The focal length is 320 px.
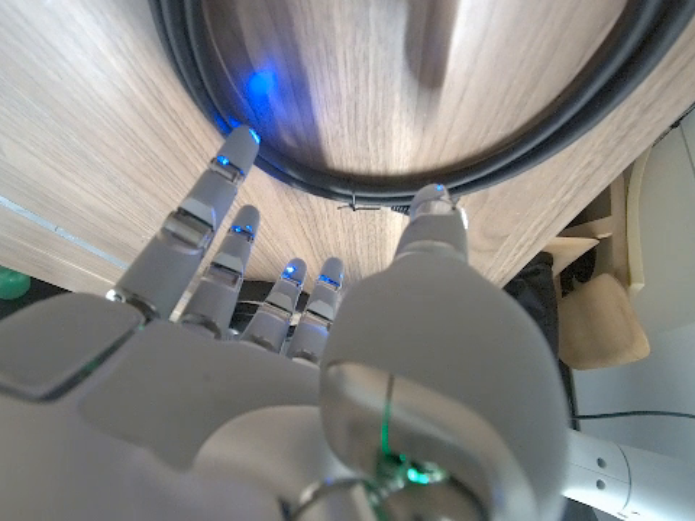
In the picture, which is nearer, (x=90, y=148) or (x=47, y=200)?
(x=90, y=148)

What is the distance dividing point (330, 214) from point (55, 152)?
189mm

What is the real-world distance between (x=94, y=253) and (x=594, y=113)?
475 mm

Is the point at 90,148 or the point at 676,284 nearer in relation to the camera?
the point at 90,148

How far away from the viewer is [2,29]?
0.123 metres

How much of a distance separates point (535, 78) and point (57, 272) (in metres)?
0.622

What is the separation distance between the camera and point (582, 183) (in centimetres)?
19.3

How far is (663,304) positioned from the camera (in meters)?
1.145

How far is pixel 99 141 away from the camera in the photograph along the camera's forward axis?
182mm

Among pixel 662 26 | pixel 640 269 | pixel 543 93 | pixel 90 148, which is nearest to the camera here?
pixel 662 26

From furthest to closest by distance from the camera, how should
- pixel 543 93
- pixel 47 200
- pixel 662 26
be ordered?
pixel 47 200 > pixel 543 93 > pixel 662 26

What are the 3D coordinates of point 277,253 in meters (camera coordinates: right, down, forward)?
(-0.072, -0.006, 0.317)

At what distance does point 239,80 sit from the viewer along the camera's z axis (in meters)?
0.141

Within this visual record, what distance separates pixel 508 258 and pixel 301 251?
179 millimetres

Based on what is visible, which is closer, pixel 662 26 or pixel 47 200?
pixel 662 26

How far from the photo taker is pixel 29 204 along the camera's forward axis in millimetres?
263

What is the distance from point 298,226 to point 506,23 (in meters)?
0.177

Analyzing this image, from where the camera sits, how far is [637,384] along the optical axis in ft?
4.184

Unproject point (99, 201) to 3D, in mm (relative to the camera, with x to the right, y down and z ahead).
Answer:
(-209, -46, 249)

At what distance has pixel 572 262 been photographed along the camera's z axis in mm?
1260

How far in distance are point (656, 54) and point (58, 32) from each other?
0.225m

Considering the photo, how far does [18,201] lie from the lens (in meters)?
0.260

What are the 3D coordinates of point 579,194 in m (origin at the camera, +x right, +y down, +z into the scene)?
(0.133, -0.035, 0.203)
